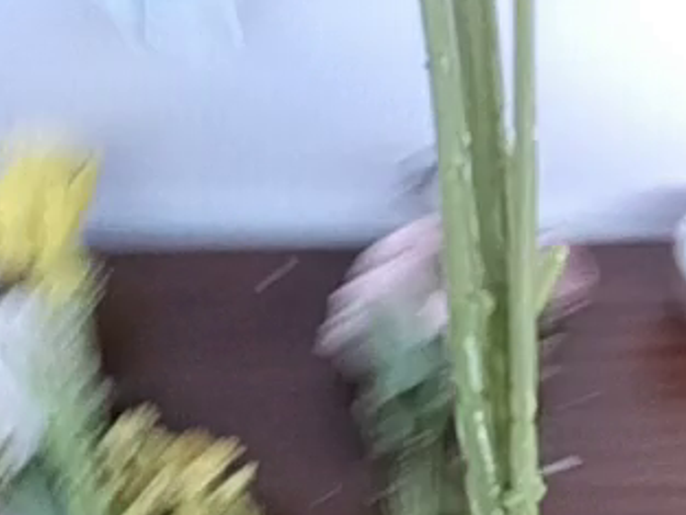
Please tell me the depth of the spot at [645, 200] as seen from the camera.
0.515m
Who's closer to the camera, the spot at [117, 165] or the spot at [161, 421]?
the spot at [161, 421]
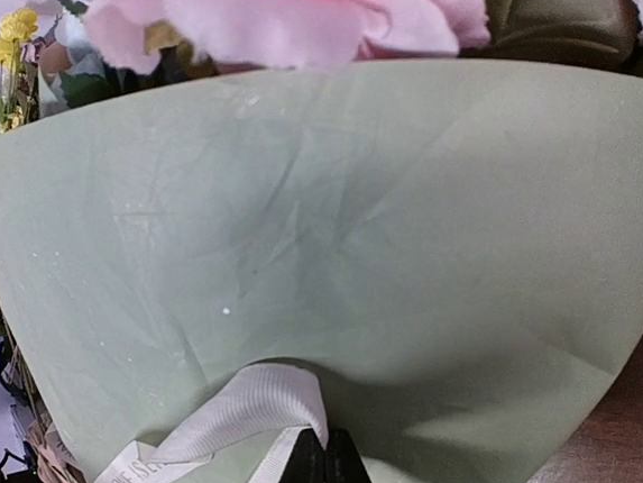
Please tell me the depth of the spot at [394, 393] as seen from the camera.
0.082m
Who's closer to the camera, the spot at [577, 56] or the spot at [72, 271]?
the spot at [577, 56]
